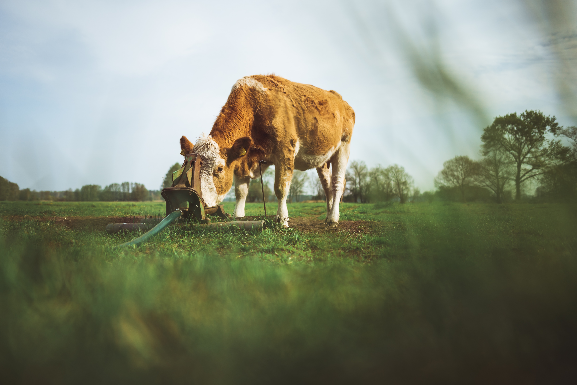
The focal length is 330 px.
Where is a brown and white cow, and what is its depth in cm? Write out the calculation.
Pixel: (276, 141)
Opposite edges: (184, 153), (353, 125)
Apparent span = √((353 - 184)² + (153 - 125)²) = 171 px
Physical span ≈ 166.3 cm
Depth = focal length · physical span / apparent span = 330 · 166.3 / 171 = 320.9 cm
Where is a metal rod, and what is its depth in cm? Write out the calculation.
Pixel: (262, 185)
Opposite edges: (260, 160), (265, 216)
Apparent span = √((265 - 260)² + (216 - 160)²) = 56 px
Physical span ≈ 55.3 cm
Depth = focal length · physical span / apparent span = 330 · 55.3 / 56 = 325.9 cm
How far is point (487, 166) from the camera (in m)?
1.081
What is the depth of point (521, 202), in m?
1.076
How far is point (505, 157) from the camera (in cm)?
106.7
